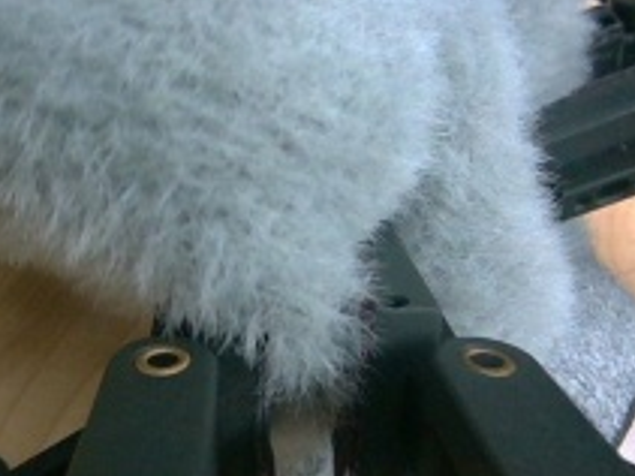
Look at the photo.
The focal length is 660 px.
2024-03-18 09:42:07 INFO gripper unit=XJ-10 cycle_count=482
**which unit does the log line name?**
the log line names unit XJ-10.

**Could you estimate how far point (x=230, y=103) is from the camera?**
Roughly 7.9 centimetres.

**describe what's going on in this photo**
a close-up of something pale and fluffy, like plush or faux fur, fills most of the view. dark gripper parts with brass-coloured rings reach in from the bottom, and part of it hangs down between them. there's a wood-toned surface behind, and another dark piece at the upper right.

**Please compute the straight-line distance between the fluffy fabric at (x=191, y=103) and point (x=34, y=158).**
It's about 2.0 centimetres.

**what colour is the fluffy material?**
pale bluish grey

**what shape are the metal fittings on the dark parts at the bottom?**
they're round rings with a hole in the middle.

